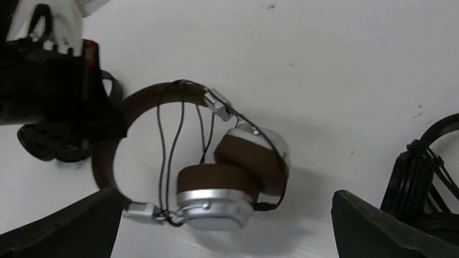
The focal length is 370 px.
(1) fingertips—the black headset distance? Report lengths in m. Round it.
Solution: 0.23
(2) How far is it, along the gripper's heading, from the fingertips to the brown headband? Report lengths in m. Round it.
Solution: 0.22
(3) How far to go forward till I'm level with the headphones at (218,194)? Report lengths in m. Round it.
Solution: 0.09
